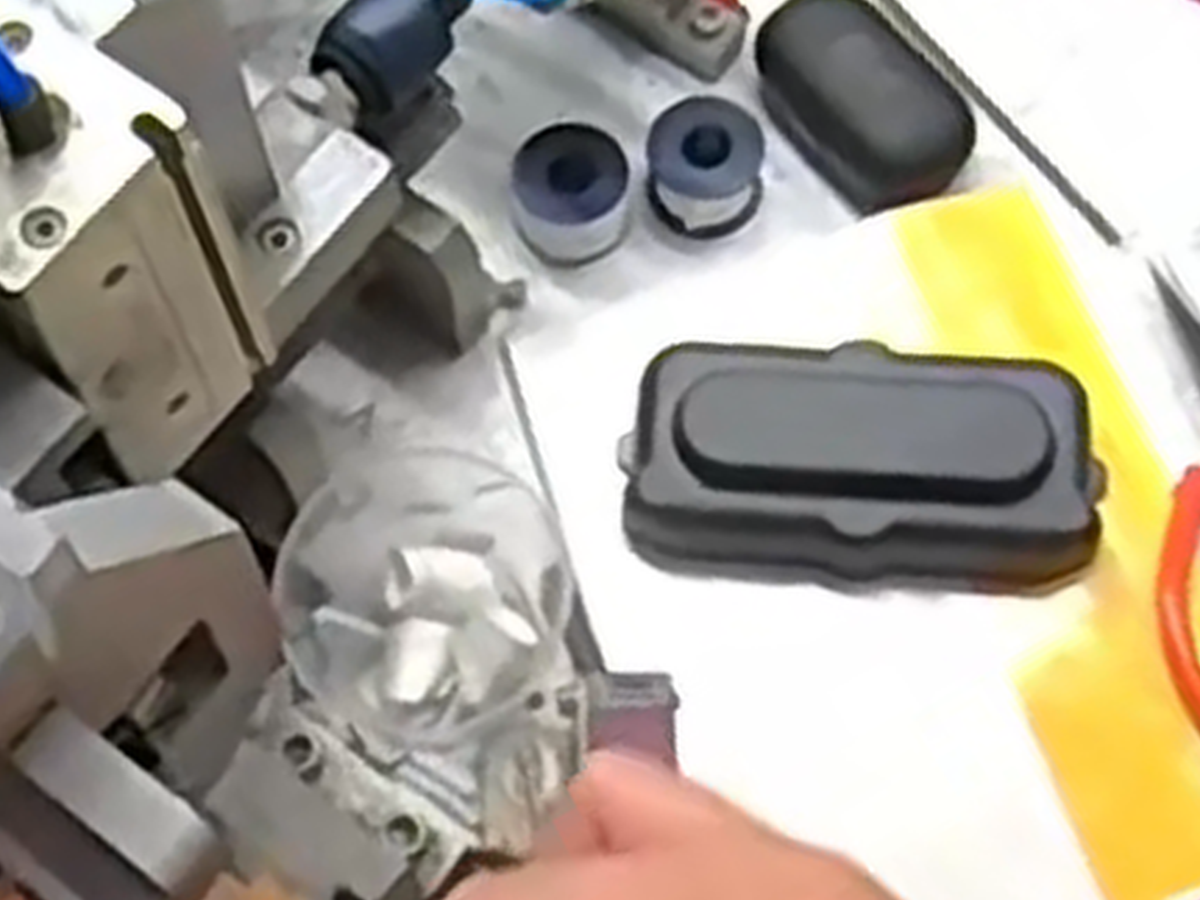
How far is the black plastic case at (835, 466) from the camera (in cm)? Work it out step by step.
Endpoints: (622, 454), (1103, 476)
Real span ≈ 11.4 cm
Apparent span = sqrt((1103 - 622)^2 + (476 - 454)^2) = 482 px
Focal length ≈ 2050 px
Depth = focal length * real span / apparent span = 2050 * 11.4 / 482 = 48.5 cm
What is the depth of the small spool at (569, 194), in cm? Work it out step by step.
Endpoints: (569, 122), (569, 267)
Real span ≈ 3.8 cm
Apparent span = 267 - 122 = 145 px
Depth = focal length * real span / apparent span = 2050 * 3.8 / 145 = 53.7 cm
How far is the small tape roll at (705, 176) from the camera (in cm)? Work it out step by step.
Endpoints: (705, 95), (705, 240)
Real span ≈ 3.8 cm
Apparent span = 240 - 95 = 145 px
Depth = focal length * real span / apparent span = 2050 * 3.8 / 145 = 53.7 cm
